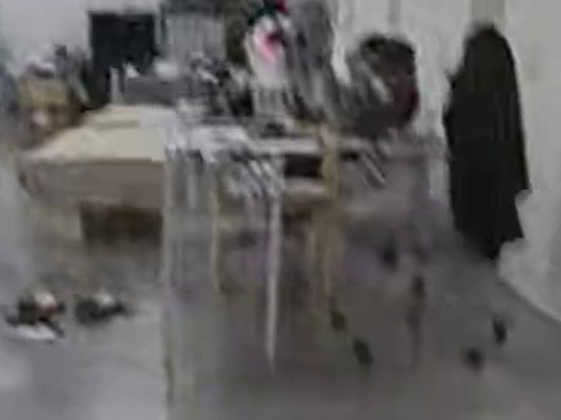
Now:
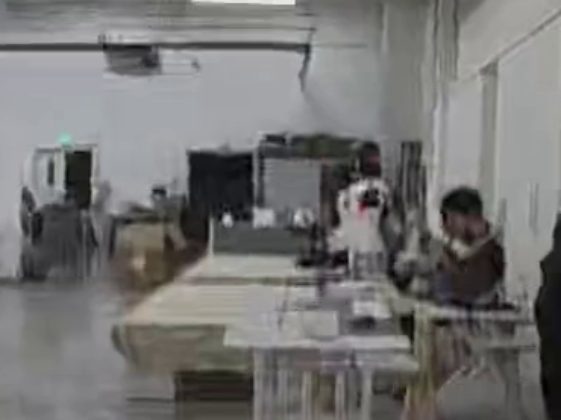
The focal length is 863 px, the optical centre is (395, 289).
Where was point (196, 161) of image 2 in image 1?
[97, 22]
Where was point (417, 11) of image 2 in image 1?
out of view
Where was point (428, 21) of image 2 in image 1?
out of view
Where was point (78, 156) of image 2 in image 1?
out of view
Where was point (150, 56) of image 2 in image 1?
out of view
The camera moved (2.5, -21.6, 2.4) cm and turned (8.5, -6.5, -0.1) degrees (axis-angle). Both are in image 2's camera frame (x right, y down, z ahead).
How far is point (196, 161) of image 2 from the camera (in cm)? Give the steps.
In image 1: (97, 22)
Lens distortion: too large to triangulate
Depth by eye ~ 570.9 cm
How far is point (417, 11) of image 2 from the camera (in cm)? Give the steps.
In image 1: out of view, so can't triangulate
Depth by eye ~ 587.8 cm
